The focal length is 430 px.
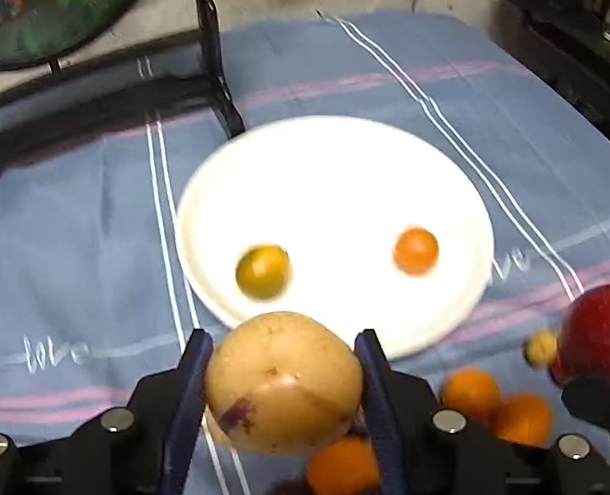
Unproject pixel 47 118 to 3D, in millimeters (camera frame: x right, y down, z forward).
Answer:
(-286, -142, 402)

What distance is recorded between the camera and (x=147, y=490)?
0.06m

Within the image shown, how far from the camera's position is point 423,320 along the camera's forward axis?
30.6 cm

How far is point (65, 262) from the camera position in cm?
34.2

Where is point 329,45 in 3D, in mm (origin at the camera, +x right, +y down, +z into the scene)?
(37, -283, 558)

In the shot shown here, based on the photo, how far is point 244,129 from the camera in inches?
17.70

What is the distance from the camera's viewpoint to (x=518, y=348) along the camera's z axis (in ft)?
0.97

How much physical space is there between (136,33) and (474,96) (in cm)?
88.8

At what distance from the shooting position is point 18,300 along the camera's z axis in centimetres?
31.5

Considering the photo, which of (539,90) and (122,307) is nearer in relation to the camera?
(122,307)

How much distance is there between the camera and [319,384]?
0.323 feet

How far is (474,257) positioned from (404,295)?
66mm

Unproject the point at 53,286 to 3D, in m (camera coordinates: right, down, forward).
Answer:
(-0.217, 0.036, 0.327)

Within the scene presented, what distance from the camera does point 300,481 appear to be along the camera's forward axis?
0.24m

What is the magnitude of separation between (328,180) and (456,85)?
0.24 m

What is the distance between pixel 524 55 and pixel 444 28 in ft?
3.23

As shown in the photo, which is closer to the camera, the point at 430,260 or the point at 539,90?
the point at 430,260

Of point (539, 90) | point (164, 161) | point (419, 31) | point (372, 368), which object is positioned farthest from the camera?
point (419, 31)

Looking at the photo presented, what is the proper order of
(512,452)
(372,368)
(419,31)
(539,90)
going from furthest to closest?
(419,31) → (539,90) → (372,368) → (512,452)

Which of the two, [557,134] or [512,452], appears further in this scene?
[557,134]

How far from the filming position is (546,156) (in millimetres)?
422

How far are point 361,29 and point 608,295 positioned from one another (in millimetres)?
588

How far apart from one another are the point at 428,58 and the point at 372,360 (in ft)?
1.78
